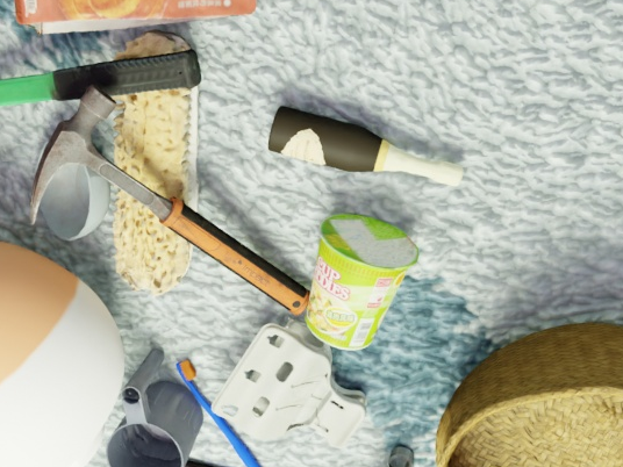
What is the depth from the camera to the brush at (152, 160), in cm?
107.3
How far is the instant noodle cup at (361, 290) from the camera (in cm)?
104.5
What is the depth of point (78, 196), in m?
1.077
